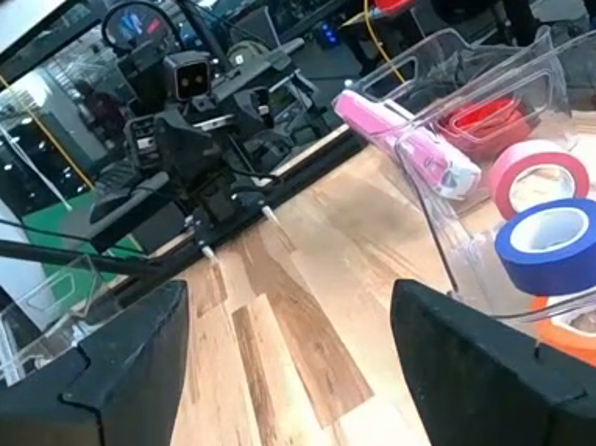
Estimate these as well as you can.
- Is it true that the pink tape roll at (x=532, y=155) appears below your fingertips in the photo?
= no
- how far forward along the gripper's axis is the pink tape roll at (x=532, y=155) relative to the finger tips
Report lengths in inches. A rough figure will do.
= 10
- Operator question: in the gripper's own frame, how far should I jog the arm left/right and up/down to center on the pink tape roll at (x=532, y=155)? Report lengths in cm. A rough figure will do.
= 19 to the right / 3 down
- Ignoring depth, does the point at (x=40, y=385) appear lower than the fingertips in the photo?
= yes
